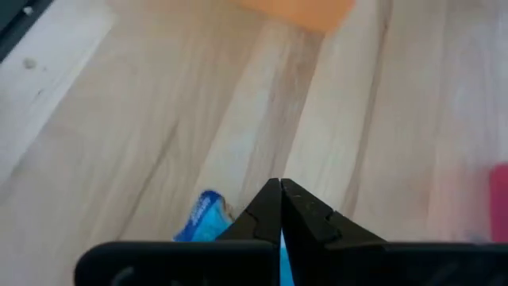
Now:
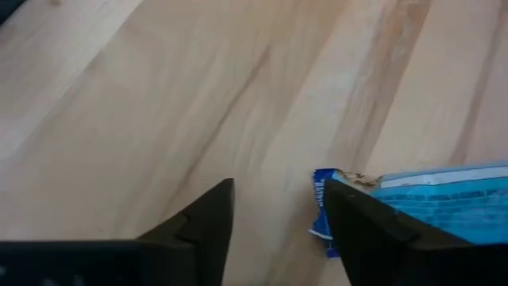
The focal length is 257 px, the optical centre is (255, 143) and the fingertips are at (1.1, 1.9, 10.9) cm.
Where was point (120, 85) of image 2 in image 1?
[44, 181]
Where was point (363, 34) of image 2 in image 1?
[260, 97]
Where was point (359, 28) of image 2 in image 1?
[256, 92]
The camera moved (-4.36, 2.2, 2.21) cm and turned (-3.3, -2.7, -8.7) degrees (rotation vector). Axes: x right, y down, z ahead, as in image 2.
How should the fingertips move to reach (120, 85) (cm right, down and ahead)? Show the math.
Same point in image 1: (44, 181)
Lens distortion: small
Corrected for the turn = (44, 181) rotated by (3.3, 2.7, 8.7) degrees = (62, 135)
Disparity in x = 62 - 120 = -58 px
Pixels from centre = 62 - 255 = -193 px
Depth = (focal length × move right - pixels from centre × move ahead) / disparity = (257 × (-4.36) - (-193) × 2.21) / (-58) = (-1120.52 - (-426.53)) / (-58) = -693.99 / (-58) = 12.0 cm
Right of the camera = (x - centre x) × depth / focal length = (120 - 255) × 12.0 / 257 = -6.3 cm
Down from the camera = (y - centre y) × depth / focal length = (85 - 143) × 12.0 / 257 = -2.7 cm
From the fingertips = (right, down, depth) - fingertips = (-6.3, -2.7, 12.0) - (1.1, 1.9, 10.9) = (-7.4, -4.6, 1.1) cm
Is that point where the fingertips would close? no
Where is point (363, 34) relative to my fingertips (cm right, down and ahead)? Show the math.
Same point in image 1: (260, 97)
Lens distortion: small
Corrected for the turn = (260, 97) rotated by (3.3, 2.7, 8.7) degrees = (280, 84)
Disparity in x = 280 - 363 = -83 px
Pixels from centre = 280 - 255 = 25 px
Depth = (focal length × move right - pixels from centre × move ahead) / disparity = (257 × (-4.36) - 25 × 2.21) / (-83) = (-1120.52 - 55.25) / (-83) = -1175.77 / (-83) = 14.2 cm
Right of the camera = (x - centre x) × depth / focal length = (363 - 255) × 14.2 / 257 = 6.0 cm
Down from the camera = (y - centre y) × depth / focal length = (34 - 143) × 14.2 / 257 = -6.0 cm
From the fingertips = (right, down, depth) - fingertips = (6.0, -6.0, 14.2) - (1.1, 1.9, 10.9) = (4.9, -7.9, 3.3) cm
Is that point where the fingertips would close? no
